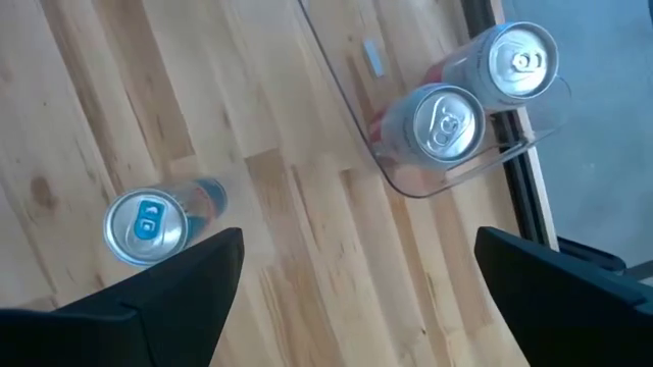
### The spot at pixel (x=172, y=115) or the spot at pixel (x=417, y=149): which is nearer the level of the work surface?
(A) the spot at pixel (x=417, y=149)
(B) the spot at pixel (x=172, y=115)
(B) the spot at pixel (x=172, y=115)

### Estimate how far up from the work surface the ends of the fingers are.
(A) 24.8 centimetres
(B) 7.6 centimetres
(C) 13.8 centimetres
(A) 24.8 centimetres

